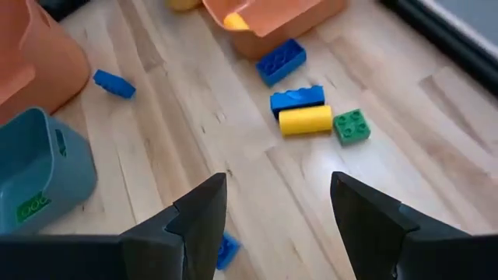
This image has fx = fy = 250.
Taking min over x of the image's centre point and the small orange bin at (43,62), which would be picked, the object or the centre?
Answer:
The object.
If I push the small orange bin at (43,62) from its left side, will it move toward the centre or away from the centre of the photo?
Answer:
Toward the centre.
